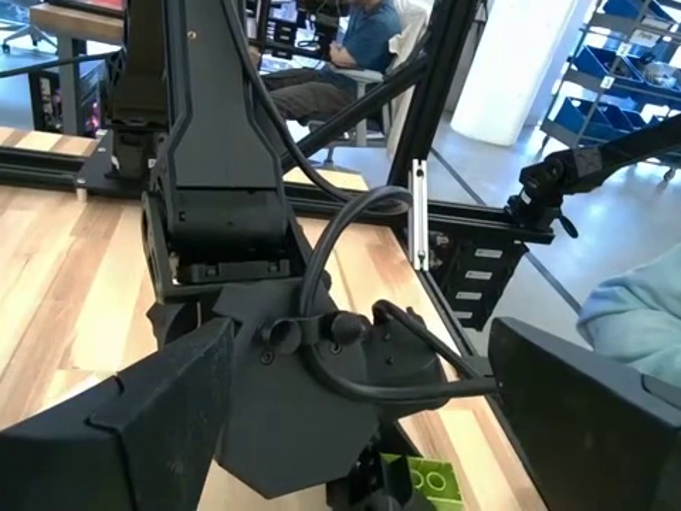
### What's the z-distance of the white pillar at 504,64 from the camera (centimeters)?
It's roughly 397.1 centimeters from the lens.

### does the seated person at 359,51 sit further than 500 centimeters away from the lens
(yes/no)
no

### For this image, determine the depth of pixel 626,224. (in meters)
3.603 meters, roughly.

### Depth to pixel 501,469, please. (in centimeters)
About 36.3 centimeters.

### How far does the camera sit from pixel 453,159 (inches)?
It's 145.5 inches away.

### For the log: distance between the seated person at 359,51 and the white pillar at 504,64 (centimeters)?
Around 253.3 centimeters, point to point.

